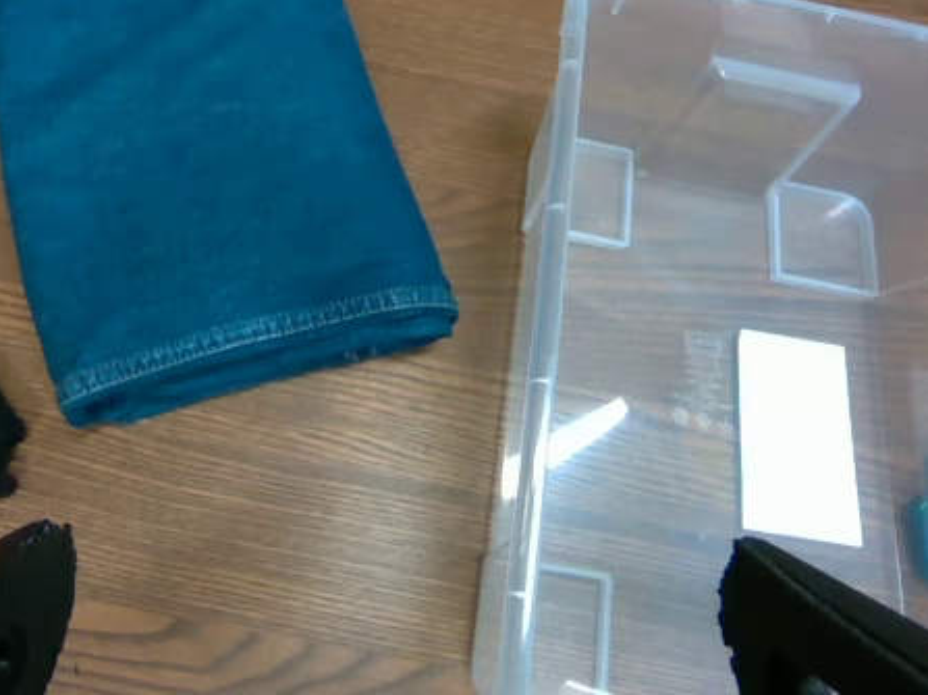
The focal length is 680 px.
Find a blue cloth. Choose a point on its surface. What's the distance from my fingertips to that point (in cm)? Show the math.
Where the fingertips would meet: pixel (387, 561), depth ≈ 9.5 cm
Blue cloth: pixel (229, 258), depth ≈ 35.2 cm
Forward = object depth − fingertip depth = 35.2 − 9.5 = 25.7 cm
Right of the fingertips ≈ -8.5 cm
Down from the fingertips ≈ -6.7 cm
Straight-line distance = √(forward² + right² + down²) = √(25.7² + (-8.5)² + (-6.7)²) = 27.9 cm
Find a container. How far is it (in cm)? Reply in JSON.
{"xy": [792, 210], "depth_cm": 46.3}
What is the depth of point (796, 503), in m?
0.394
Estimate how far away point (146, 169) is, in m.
0.372
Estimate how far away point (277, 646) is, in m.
0.346
